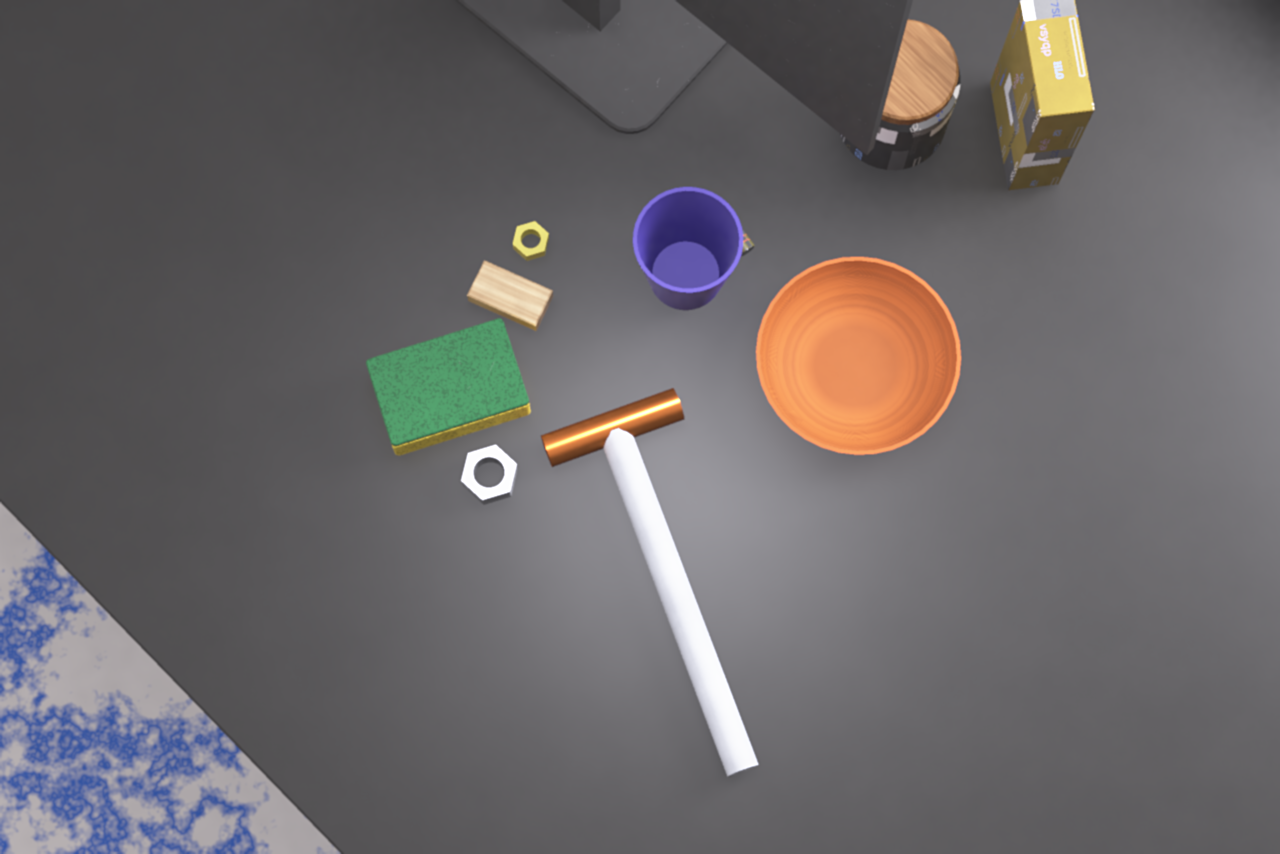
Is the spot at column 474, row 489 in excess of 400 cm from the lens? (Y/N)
N
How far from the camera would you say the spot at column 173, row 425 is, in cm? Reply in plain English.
Somewhere near 211 cm.
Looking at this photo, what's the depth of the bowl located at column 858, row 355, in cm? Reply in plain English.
212 cm from the camera.
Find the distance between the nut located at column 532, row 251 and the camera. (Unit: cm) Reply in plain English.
I'd estimate 213 cm.
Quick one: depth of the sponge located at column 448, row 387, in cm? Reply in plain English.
Close to 208 cm.
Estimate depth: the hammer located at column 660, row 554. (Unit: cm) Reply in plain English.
206 cm or so.
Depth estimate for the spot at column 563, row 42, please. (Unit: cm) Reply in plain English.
Depth: 217 cm.
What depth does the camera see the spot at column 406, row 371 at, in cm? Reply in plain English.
The camera is 208 cm from the spot at column 406, row 371.
